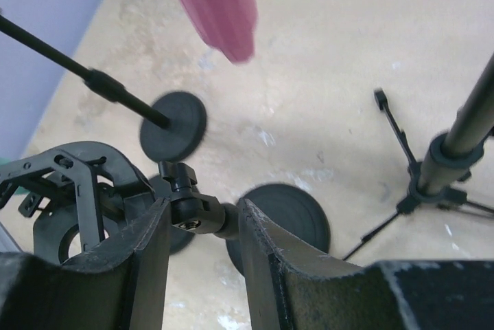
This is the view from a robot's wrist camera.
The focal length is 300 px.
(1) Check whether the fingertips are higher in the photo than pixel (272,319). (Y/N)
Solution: Y
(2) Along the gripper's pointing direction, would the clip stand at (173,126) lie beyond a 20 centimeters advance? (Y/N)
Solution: Y
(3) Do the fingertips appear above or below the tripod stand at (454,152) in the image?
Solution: below
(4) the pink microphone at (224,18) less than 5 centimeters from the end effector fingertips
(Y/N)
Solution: N
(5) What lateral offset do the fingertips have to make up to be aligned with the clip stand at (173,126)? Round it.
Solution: left: 5 centimeters
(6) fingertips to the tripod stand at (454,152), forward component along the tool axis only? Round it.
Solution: about 1 centimeter
